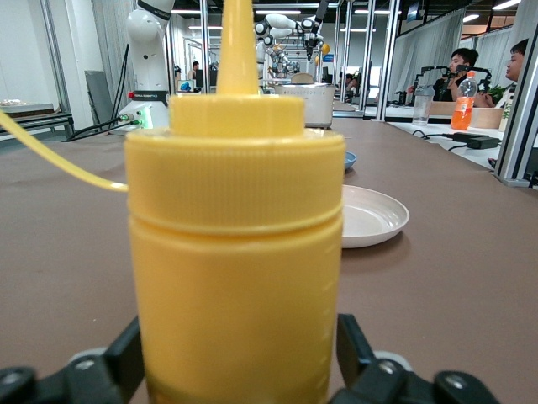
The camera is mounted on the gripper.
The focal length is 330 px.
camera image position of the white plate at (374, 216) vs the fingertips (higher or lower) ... Higher.
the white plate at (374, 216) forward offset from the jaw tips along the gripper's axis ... 0.288 m.
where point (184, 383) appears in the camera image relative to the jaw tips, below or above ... Below.
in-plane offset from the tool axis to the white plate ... 0.157 m right, then 0.008 m up.
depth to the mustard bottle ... 0.081 m.
